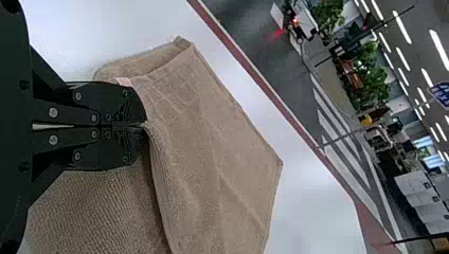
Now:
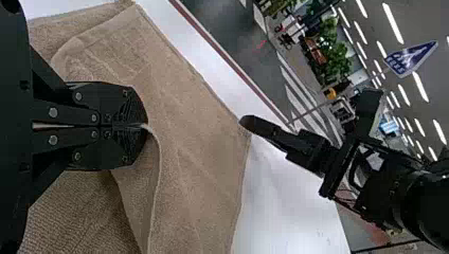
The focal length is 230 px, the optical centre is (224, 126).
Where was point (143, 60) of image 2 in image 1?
[194, 93]
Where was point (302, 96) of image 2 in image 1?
[334, 121]
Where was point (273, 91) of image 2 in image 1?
[304, 113]
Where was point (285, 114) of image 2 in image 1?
[315, 139]
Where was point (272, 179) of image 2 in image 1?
[300, 209]
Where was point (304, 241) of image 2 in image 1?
out of view
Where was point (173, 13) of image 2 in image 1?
[219, 46]
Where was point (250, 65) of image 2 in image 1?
[282, 86]
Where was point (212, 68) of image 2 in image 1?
[250, 97]
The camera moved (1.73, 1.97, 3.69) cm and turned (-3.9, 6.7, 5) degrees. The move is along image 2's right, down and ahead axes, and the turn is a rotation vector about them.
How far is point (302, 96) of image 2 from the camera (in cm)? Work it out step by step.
Same point in image 1: (334, 121)
Lens distortion: small
Corrected for the turn = (334, 121) rotated by (3.9, -6.7, -5) degrees = (302, 98)
Parallax in y = 98 - 96 = 2 px, too small to triangulate
Depth by eye ≈ 582.0 cm
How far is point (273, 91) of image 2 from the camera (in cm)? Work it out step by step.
Same point in image 1: (304, 113)
Lens distortion: small
Corrected for the turn = (304, 113) rotated by (3.9, -6.7, -5) degrees = (273, 92)
Parallax in y = 92 - 91 = 1 px, too small to triangulate
Depth by eye ≈ 402.0 cm
